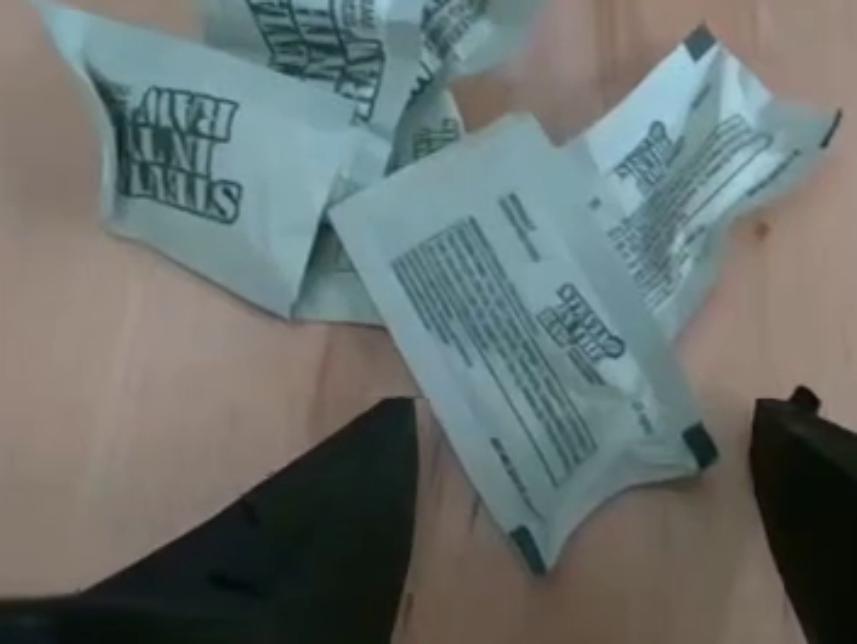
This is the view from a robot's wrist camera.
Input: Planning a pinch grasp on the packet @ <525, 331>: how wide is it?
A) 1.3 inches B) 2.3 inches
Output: A
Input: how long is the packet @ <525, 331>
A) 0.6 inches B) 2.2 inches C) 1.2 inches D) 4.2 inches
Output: B
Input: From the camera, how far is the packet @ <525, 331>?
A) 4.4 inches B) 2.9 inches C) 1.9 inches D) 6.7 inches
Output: A
